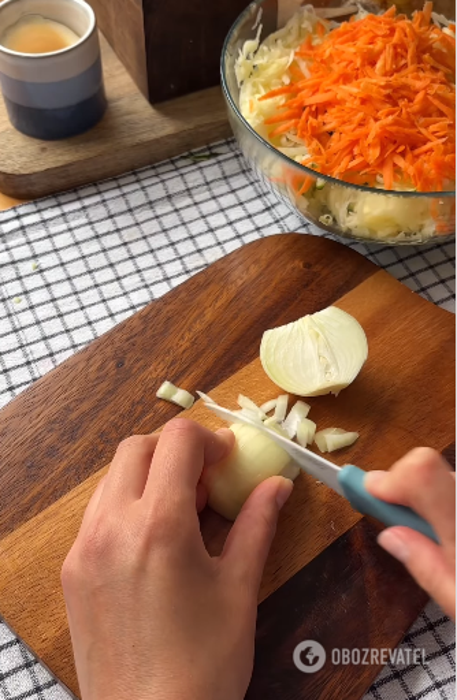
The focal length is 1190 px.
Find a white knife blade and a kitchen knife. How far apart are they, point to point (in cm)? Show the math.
White knife blade: at (289, 447), depth ≈ 82.9 cm
Kitchen knife: at (337, 477), depth ≈ 76.6 cm
Difference in the image plane ≈ 3.1 cm
Depth difference = 82.9 − 76.6 = 6.3 cm
Straight-line distance = √(difference in the image plane² + depth difference²) = √(3.1² + 6.3²) = 7.0 cm
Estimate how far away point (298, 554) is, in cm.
83.7
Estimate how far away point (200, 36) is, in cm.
114.2
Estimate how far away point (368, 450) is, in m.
0.884
